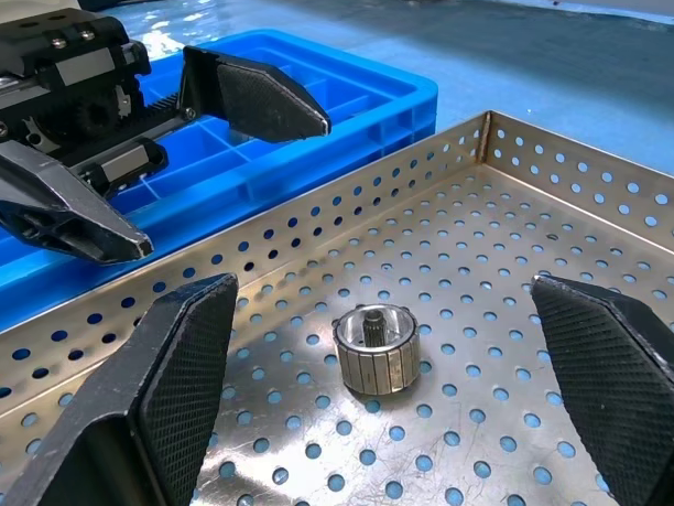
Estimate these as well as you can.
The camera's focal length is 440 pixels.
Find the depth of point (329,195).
I'd estimate 23.1 centimeters.
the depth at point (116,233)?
I'd say 10.6 centimeters.
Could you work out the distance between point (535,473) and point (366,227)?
Around 15.1 centimeters, point to point.
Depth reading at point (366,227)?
I'd estimate 25.7 centimeters.
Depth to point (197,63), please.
Approximately 16.6 centimeters.
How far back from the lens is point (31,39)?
Approximately 13.0 centimeters.
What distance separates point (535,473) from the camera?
Maybe 15.0 centimeters.
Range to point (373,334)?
Roughly 16.8 centimeters from the viewpoint.
